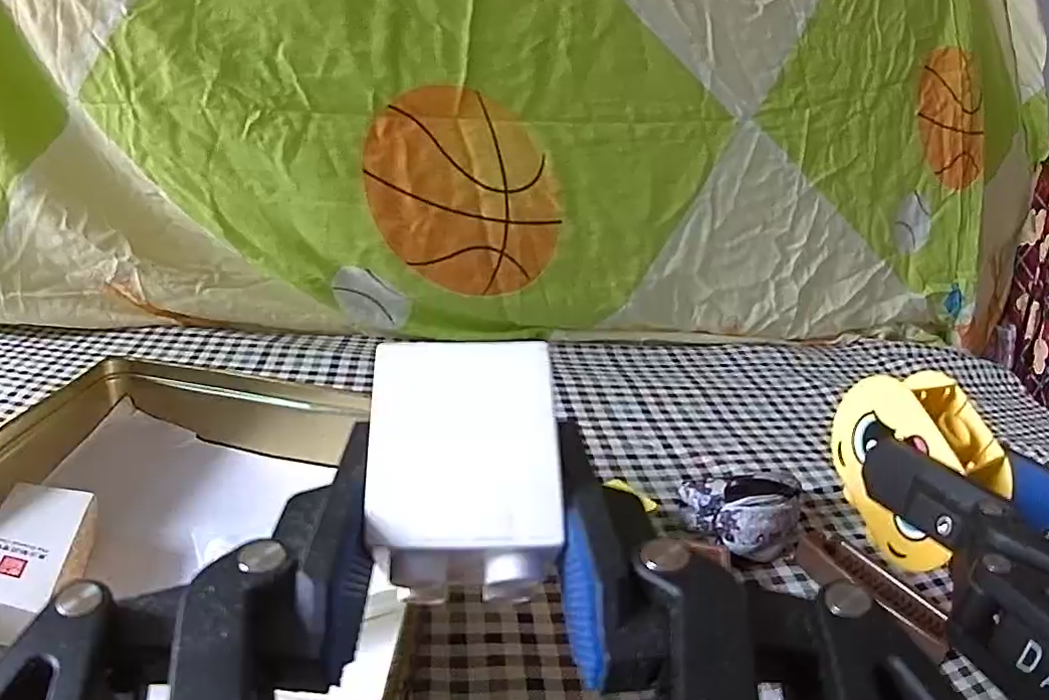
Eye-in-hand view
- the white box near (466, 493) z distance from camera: 9 cm
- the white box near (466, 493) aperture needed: 3 cm
